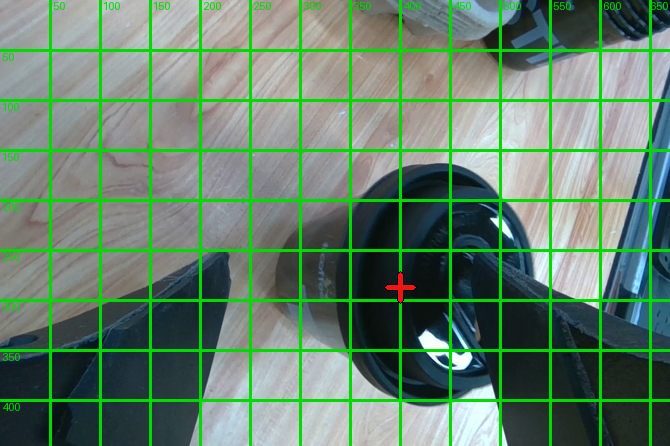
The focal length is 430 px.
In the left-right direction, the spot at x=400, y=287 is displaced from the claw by 1.6 cm right.
